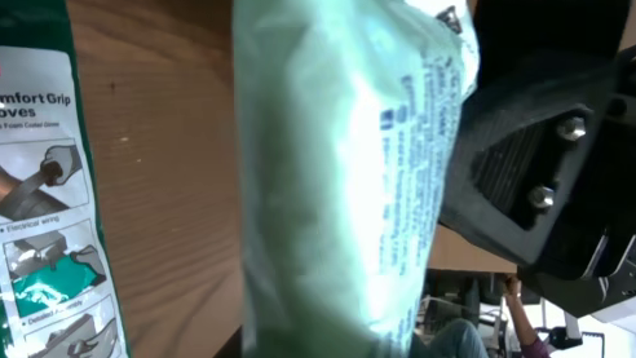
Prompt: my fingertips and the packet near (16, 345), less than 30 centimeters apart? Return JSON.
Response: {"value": true}

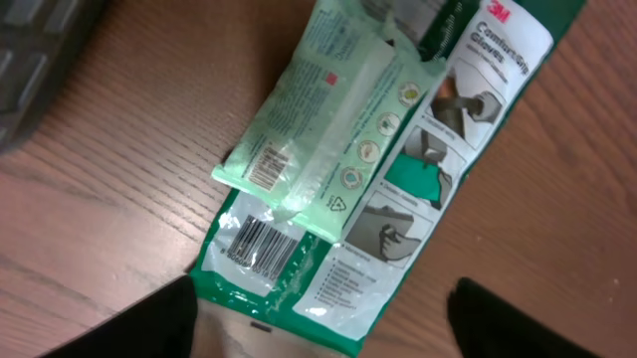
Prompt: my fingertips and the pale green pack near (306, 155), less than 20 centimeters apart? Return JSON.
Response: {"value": true}

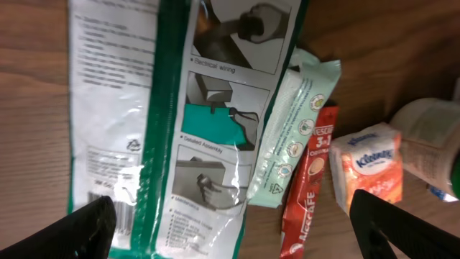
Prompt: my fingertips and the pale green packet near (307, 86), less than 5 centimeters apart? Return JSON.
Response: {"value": false}

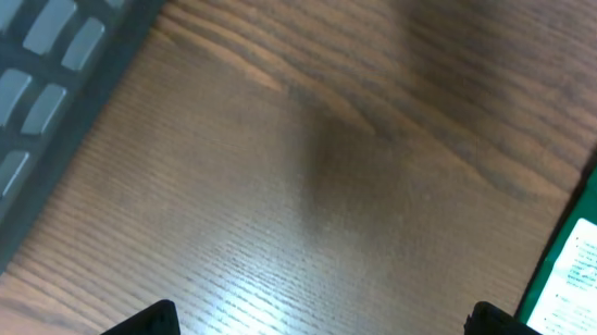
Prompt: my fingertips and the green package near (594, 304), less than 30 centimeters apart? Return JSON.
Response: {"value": true}

